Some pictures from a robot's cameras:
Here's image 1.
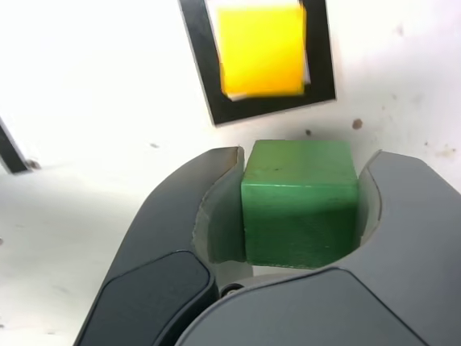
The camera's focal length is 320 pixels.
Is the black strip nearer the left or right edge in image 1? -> left
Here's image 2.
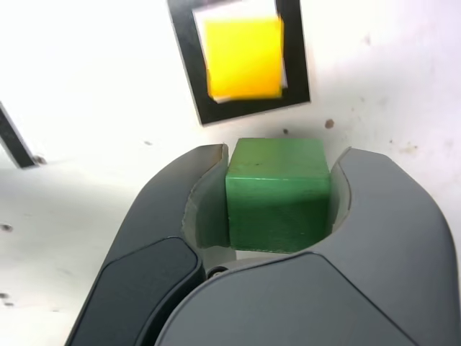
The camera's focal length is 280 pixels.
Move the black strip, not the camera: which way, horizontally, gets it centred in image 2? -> right
